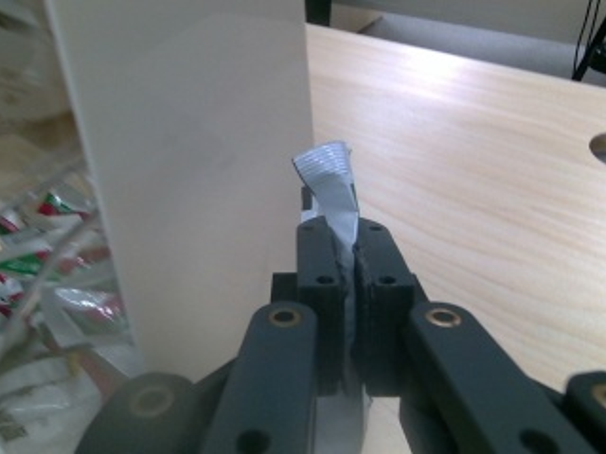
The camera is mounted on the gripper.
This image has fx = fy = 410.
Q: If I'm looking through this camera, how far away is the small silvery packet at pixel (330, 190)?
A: 0.117 m
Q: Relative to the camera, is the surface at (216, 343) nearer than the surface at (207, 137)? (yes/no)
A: no
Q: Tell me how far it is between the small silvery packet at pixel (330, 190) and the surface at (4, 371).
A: 0.151 m
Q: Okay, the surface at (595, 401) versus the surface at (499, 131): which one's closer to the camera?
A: the surface at (595, 401)
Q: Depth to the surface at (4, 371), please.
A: 0.162 m
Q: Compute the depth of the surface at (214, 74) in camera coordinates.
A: 0.128 m
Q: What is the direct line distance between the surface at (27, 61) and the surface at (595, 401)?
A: 0.124 m
